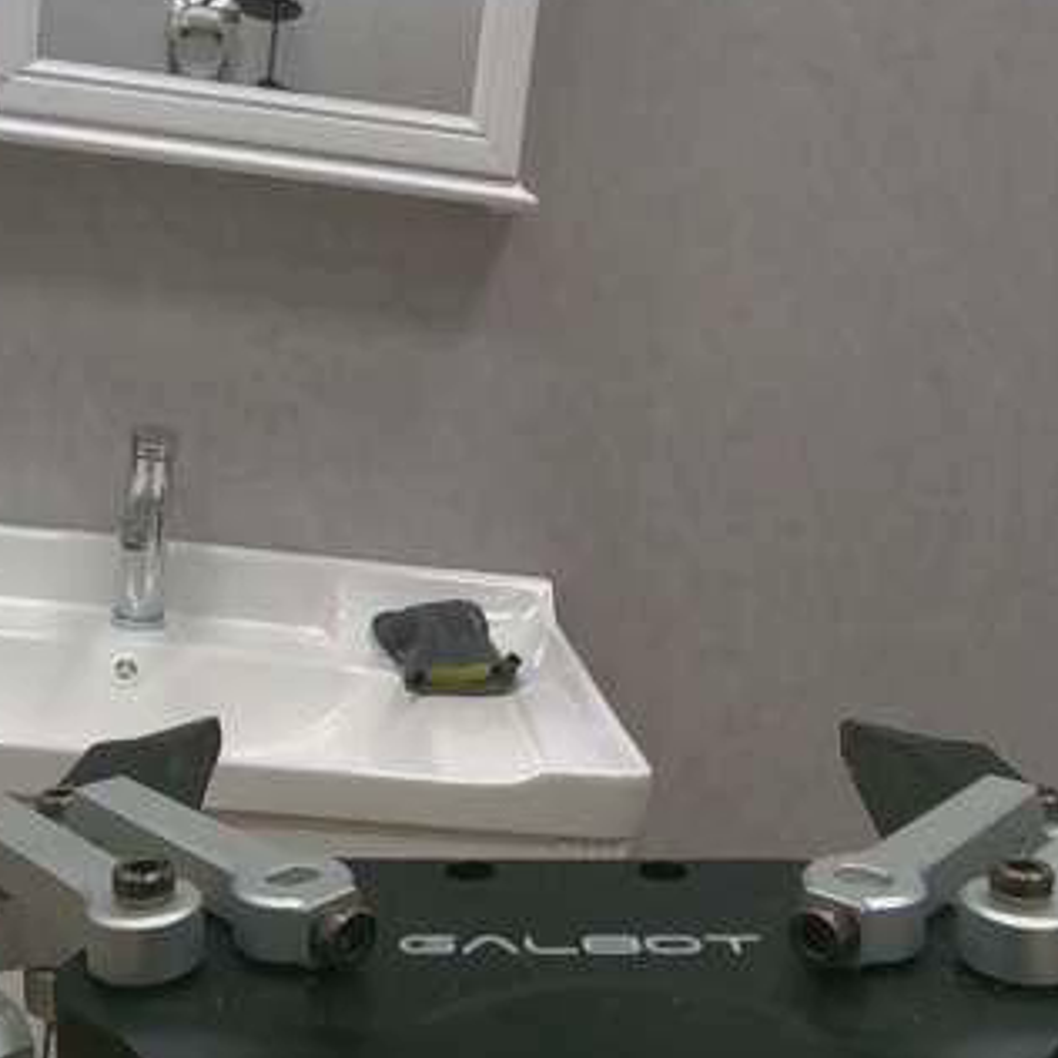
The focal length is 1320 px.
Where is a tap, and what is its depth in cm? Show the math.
Pixel: (138, 611)
Edges: (136, 628), (151, 428)
Apparent size = √((151 - 136)² + (628 - 428)²) = 201 px
Physical size ≈ 18.5 cm
Distance = focal length × physical size / apparent size = 1320 × 18.5 / 201 = 121.5 cm
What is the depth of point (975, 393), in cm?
128.9
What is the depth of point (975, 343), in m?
1.283
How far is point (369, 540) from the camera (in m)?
1.256
